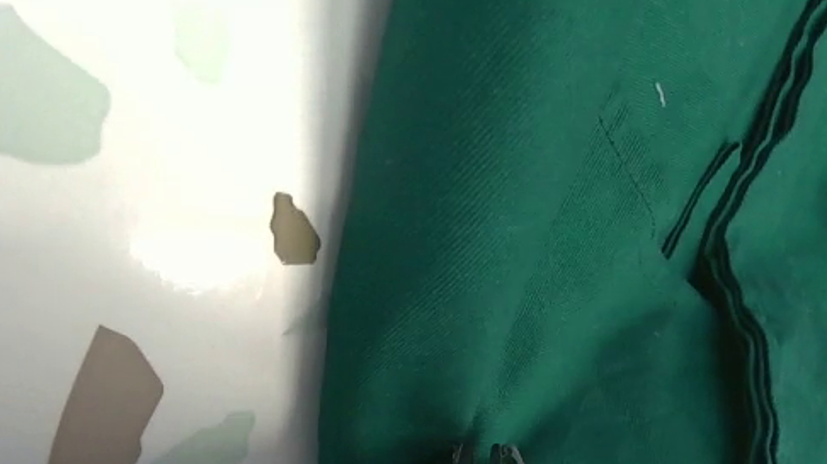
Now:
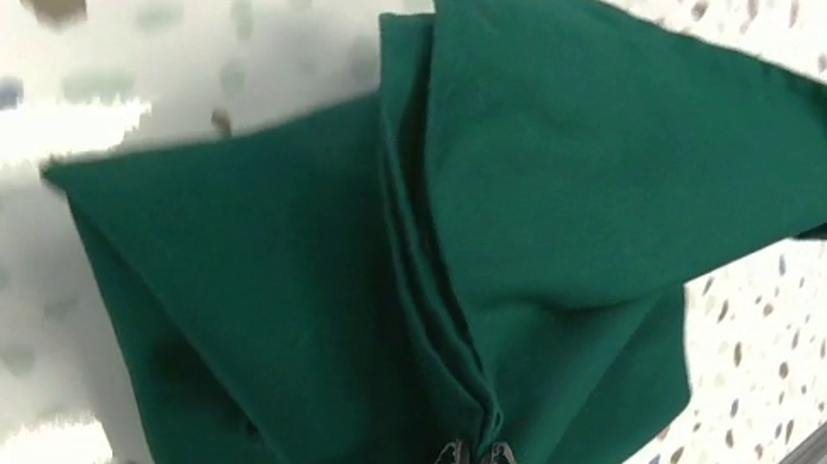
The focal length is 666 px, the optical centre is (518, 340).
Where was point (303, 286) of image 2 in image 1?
out of view
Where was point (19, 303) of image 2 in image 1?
out of view
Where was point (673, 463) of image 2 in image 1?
out of view
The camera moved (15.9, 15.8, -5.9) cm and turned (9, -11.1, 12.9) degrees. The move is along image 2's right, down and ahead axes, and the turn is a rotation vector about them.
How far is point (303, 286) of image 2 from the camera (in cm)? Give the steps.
In image 1: out of view, so can't triangulate
Estimated depth ≈ 20.0 cm
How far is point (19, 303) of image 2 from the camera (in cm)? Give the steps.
In image 1: out of view, so can't triangulate
Estimated depth ≈ 20.3 cm
